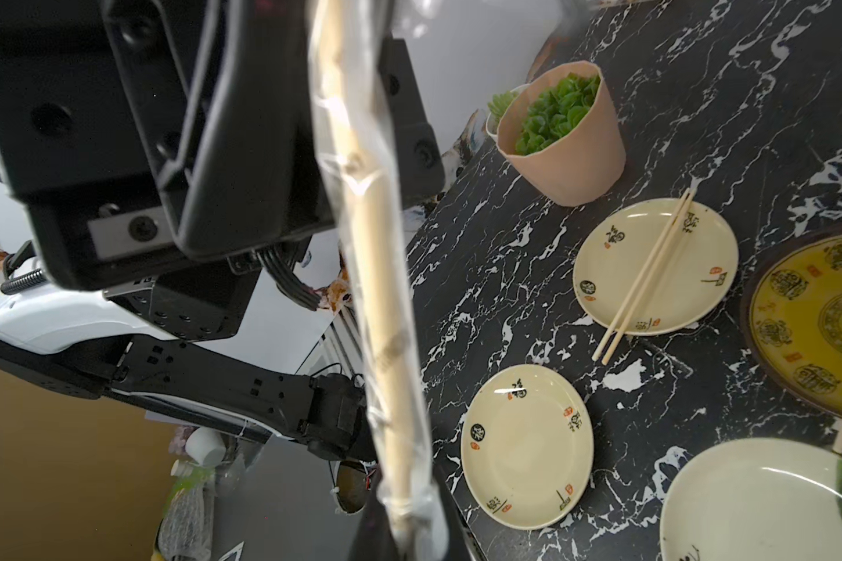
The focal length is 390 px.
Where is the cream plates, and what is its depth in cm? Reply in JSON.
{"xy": [528, 445], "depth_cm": 41.3}
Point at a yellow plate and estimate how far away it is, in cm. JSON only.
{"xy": [796, 366], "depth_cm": 29.3}
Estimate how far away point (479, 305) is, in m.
0.56
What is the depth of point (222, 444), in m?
0.79
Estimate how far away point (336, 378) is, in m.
0.51
